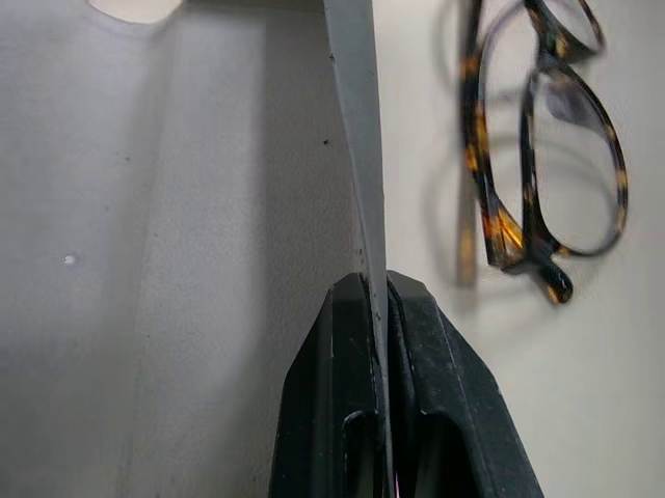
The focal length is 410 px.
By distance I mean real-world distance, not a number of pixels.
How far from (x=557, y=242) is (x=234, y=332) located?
0.318 feet

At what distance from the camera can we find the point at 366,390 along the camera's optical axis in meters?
0.060

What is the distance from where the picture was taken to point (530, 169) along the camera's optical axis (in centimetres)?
13.0

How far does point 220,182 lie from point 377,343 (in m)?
0.070

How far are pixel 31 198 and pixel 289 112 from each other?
7.7 centimetres

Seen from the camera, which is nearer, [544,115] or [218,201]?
[218,201]

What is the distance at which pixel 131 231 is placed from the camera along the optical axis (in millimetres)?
109

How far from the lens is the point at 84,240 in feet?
0.353

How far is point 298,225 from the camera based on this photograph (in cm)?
11.1

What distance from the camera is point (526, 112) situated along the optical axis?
14.1 cm

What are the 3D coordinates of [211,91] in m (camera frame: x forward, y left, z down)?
(0.129, 0.039, -0.051)

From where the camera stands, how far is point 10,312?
0.099m

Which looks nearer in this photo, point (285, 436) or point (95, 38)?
point (285, 436)

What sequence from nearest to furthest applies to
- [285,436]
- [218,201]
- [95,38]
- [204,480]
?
[285,436], [204,480], [218,201], [95,38]

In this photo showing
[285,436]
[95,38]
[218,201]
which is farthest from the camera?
[95,38]

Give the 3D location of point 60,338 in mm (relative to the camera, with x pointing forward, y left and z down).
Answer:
(98, 66, 21)

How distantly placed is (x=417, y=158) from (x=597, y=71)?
0.078 meters

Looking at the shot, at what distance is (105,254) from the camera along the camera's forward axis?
0.348 feet

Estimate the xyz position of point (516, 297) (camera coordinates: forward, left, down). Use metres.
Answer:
(0.118, -0.053, 0.013)

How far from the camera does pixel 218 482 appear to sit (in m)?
0.087

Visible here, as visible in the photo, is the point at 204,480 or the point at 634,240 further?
the point at 634,240

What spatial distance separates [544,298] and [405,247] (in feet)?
0.140

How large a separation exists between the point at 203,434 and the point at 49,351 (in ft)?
0.141
